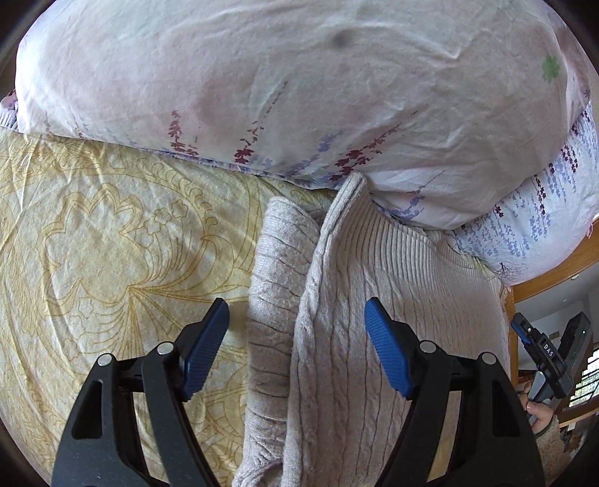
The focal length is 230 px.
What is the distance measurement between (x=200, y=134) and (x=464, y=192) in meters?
0.193

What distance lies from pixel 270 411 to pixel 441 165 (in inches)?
6.86

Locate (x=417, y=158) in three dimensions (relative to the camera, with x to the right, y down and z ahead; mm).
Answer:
(72, -52, 119)

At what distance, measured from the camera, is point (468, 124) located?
8.4 cm

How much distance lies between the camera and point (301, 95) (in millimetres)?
82

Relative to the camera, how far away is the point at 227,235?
13.6 cm

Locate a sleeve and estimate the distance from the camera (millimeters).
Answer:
(273, 300), 118 millimeters

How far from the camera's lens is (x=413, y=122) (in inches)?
3.60

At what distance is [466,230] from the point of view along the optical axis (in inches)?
11.18

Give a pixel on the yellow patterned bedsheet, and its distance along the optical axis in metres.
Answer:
(112,232), 0.100 metres

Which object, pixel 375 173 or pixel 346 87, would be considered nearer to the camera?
pixel 346 87

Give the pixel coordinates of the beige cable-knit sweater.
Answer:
(355,281)

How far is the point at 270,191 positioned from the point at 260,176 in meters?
0.017

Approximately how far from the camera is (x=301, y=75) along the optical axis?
0.239 ft

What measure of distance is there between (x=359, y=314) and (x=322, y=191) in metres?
0.105

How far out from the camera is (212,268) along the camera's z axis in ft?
0.408

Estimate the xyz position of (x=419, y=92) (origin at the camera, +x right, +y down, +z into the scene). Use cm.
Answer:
(5.3, -6.7, 7.4)

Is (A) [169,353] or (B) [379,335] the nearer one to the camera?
(A) [169,353]

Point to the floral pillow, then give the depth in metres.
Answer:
[299, 94], 0.082 metres

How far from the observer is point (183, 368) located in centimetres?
6.2

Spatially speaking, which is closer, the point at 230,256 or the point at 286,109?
the point at 286,109
